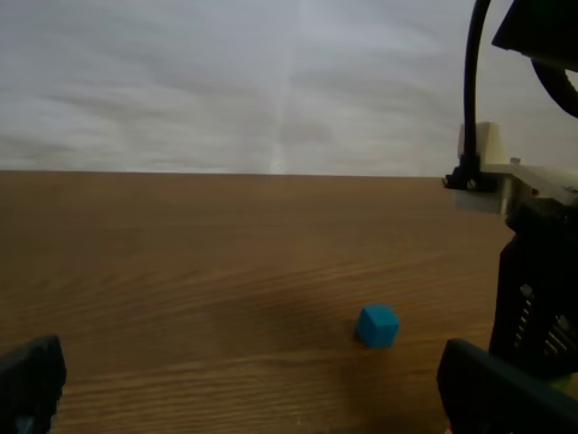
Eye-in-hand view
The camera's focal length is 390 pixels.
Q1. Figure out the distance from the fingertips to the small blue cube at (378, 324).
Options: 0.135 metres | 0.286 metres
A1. 0.286 metres

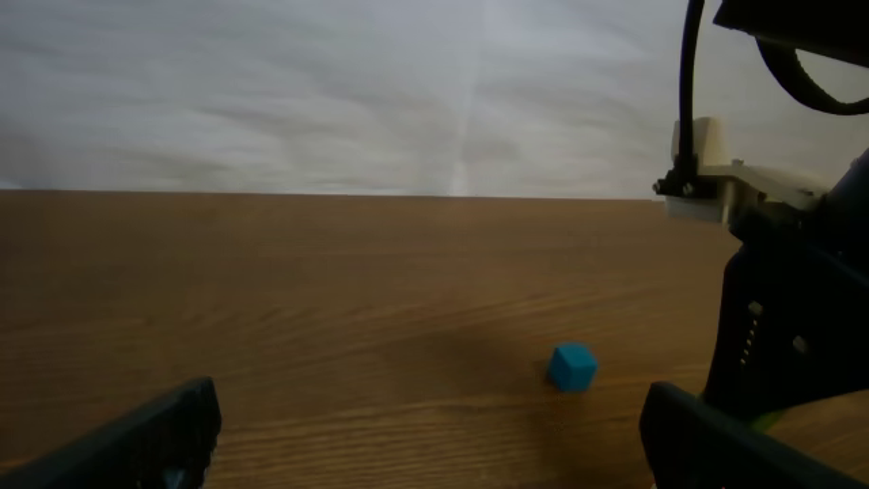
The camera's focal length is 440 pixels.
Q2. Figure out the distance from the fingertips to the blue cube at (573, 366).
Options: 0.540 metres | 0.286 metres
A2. 0.286 metres

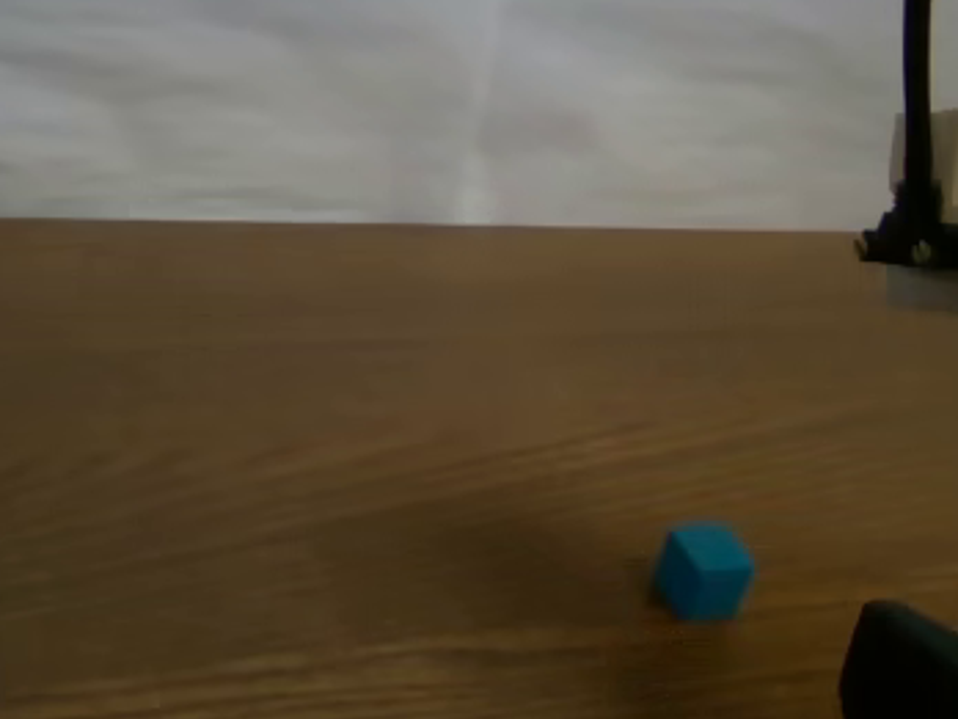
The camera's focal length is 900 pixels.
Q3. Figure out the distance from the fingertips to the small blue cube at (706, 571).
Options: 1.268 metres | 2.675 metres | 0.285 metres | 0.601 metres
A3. 0.285 metres

